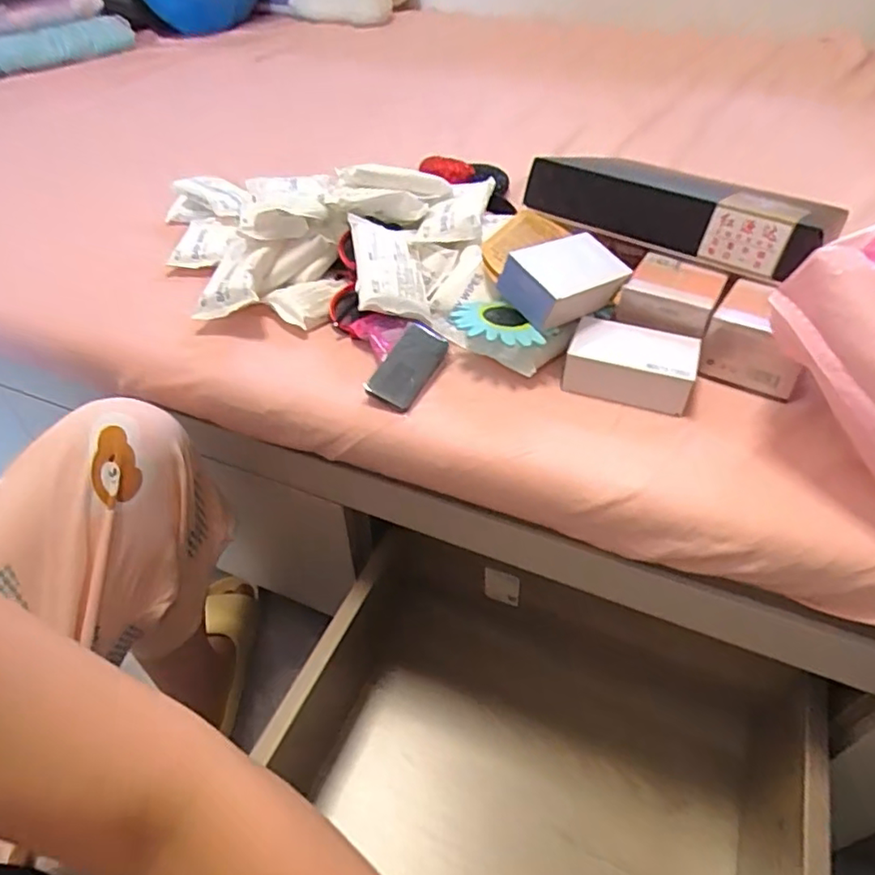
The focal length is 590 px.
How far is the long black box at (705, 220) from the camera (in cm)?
53.4
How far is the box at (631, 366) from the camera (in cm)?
48.7
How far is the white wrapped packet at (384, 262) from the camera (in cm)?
54.0
